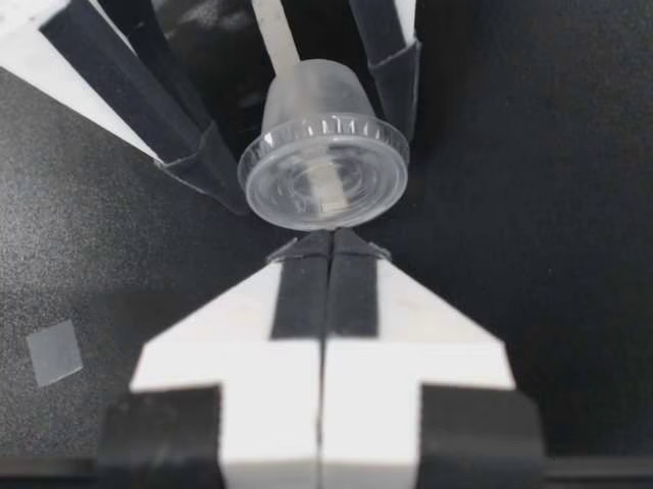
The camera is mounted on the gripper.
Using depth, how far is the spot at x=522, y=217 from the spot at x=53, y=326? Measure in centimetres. 15.7 cm
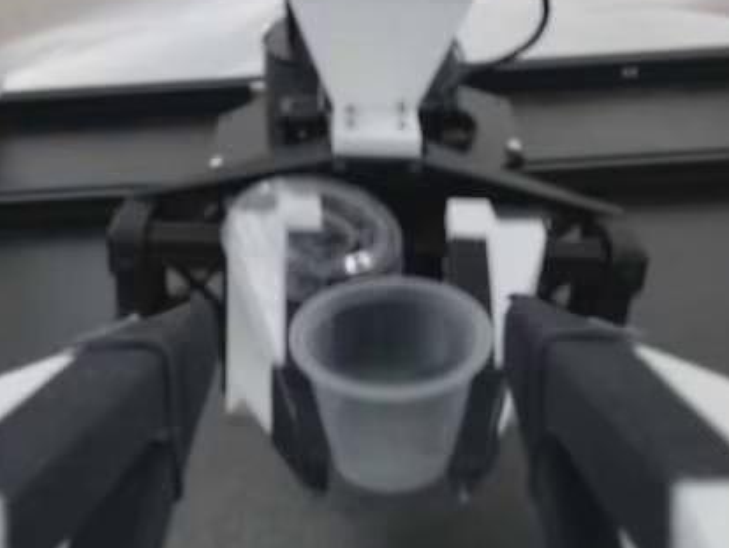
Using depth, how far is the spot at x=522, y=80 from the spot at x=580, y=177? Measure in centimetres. 18.1 cm
